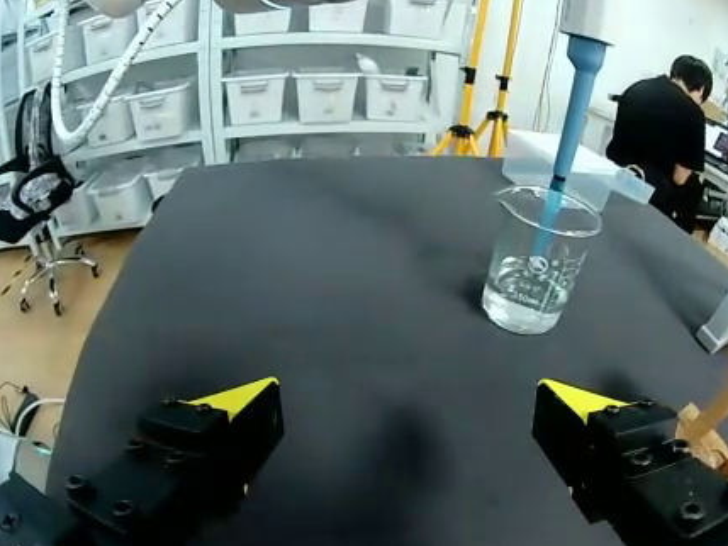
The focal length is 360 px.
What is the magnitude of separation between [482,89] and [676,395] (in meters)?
2.23

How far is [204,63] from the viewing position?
1.26 m

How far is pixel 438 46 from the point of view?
1384 millimetres

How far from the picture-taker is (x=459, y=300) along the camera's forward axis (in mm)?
245

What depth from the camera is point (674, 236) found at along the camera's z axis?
1.128 feet

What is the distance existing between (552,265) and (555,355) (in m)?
0.06

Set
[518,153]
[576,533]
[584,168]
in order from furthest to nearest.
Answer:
[518,153] → [584,168] → [576,533]

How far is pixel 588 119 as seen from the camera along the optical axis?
1.94 meters

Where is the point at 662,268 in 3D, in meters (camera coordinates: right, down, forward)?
(0.314, -0.001, 0.283)

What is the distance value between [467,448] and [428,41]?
5.489ft

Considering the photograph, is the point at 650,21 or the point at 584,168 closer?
the point at 584,168

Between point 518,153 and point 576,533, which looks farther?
point 518,153

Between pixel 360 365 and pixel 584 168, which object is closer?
pixel 360 365

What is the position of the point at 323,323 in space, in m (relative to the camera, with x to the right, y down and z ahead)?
(-0.026, 0.032, 0.226)

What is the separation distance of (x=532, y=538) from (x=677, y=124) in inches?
55.99

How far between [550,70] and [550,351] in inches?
99.12

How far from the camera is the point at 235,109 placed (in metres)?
1.42

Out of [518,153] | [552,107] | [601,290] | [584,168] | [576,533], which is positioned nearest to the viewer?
[576,533]

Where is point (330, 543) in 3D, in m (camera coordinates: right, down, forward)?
(-0.018, 0.113, 0.118)

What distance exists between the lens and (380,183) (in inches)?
16.10

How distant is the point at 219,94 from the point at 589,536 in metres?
1.72

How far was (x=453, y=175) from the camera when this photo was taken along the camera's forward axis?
443 millimetres

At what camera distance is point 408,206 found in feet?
1.20
